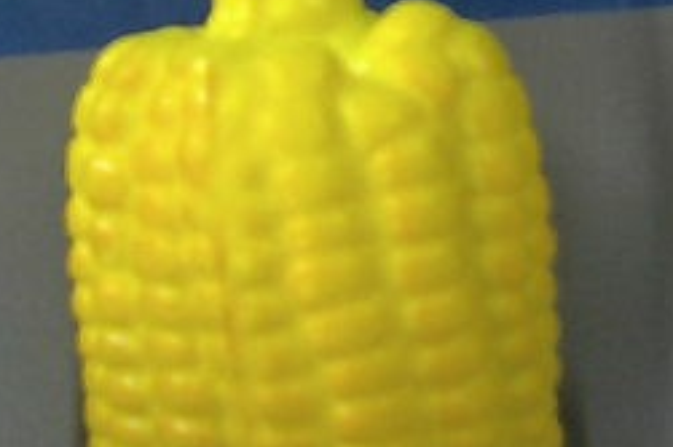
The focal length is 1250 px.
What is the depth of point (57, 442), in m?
0.159
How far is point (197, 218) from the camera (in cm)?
11.2
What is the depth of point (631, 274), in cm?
15.8
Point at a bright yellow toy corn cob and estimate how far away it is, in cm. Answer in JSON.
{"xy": [315, 244], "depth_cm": 10.9}
